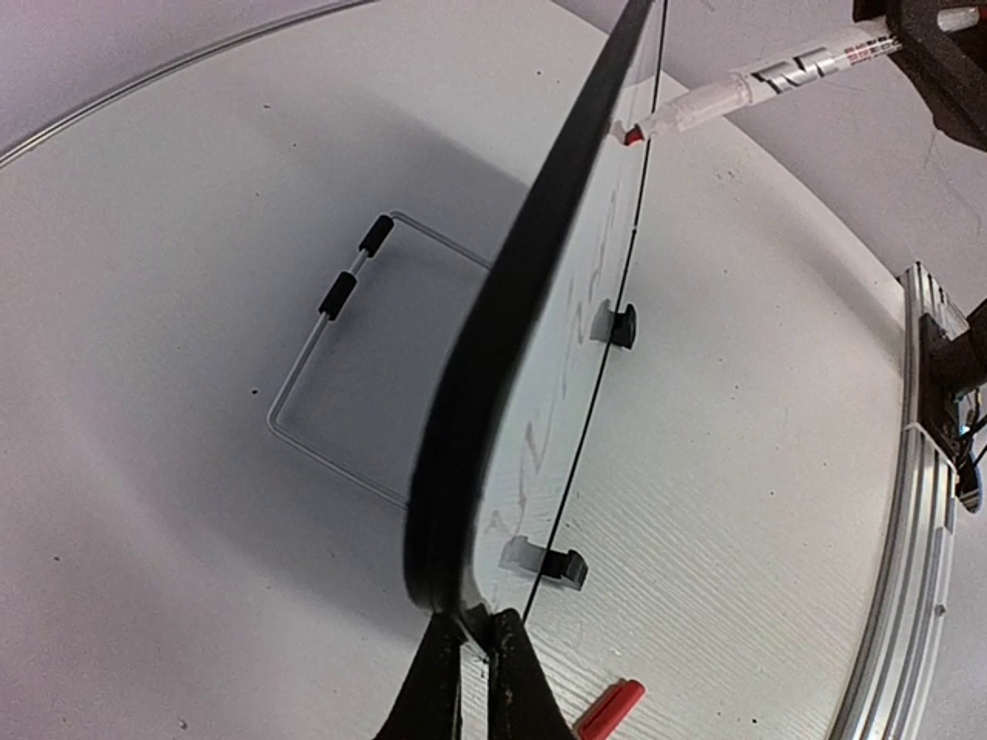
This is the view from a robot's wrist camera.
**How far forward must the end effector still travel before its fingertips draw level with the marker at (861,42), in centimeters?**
Around 5.8 centimeters

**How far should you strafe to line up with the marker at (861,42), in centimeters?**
9.9 centimeters to the right

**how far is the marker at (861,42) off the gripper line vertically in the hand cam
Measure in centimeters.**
12.2 centimeters up

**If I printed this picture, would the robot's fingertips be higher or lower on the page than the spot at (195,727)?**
Higher

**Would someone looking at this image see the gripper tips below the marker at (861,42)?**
Yes

